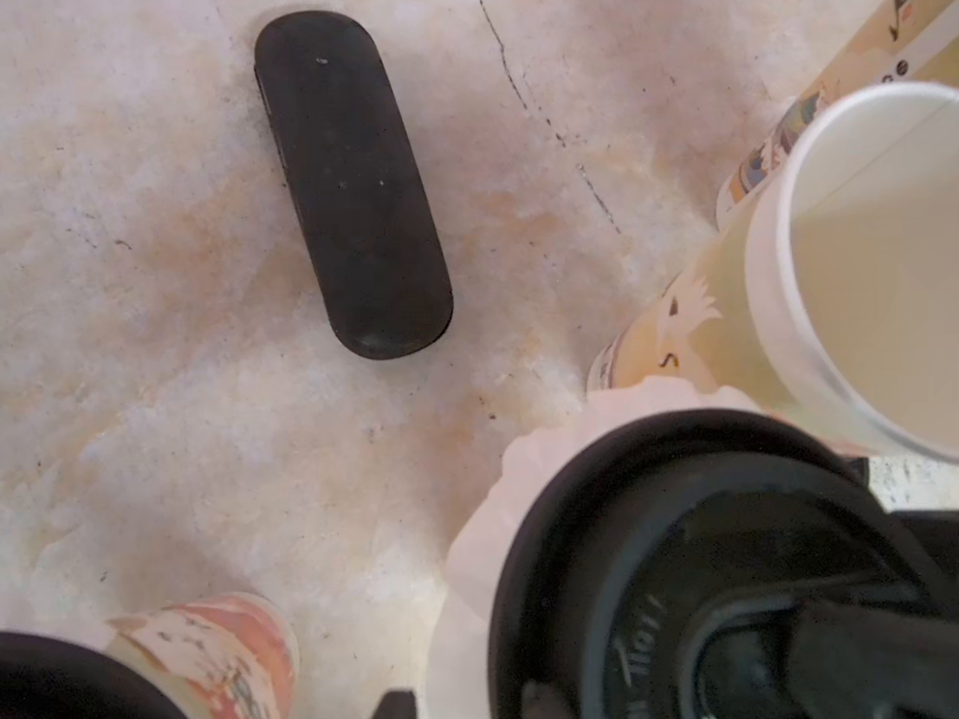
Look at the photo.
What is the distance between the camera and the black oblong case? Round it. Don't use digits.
Twenty-six centimetres

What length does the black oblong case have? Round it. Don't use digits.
Sixteen centimetres

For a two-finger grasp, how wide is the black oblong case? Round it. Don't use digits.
Six centimetres

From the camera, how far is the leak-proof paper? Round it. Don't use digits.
Twelve centimetres

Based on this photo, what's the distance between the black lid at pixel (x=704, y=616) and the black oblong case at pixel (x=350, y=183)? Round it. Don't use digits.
Twenty-three centimetres

